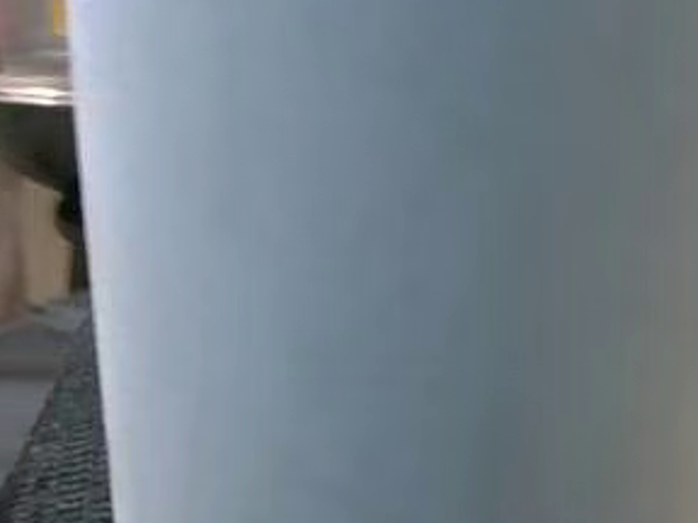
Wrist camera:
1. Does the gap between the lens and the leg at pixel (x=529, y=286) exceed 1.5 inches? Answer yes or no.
Yes.
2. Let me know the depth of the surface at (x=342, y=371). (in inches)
Around 2.1 inches.
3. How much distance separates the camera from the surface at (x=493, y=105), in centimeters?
Around 4.7 centimeters.
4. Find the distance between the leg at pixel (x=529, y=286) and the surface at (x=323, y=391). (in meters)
Around 0.013 meters.
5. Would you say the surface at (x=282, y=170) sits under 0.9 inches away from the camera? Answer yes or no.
No.
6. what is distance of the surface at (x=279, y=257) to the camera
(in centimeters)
Around 5.2 centimeters.
